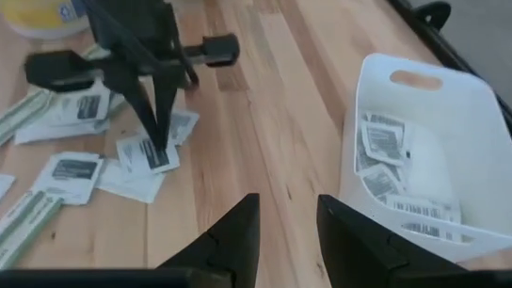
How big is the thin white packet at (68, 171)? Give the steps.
Actual span ≈ 4.7 cm
Opposite edges: (59, 196), (77, 152)
Span in pixels = sqrt((77 - 59)^2 + (196 - 152)^2) = 48 px
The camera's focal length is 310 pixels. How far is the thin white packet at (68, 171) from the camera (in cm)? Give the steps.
Depth = focal length * actual span / span in pixels = 310 * 4.7 / 48 = 30.4 cm
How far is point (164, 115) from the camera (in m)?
0.284
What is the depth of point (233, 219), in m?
0.083
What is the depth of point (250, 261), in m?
0.080
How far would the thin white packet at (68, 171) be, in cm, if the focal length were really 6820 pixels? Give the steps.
Depth = focal length * actual span / span in pixels = 6820 * 4.7 / 48 = 667.8 cm
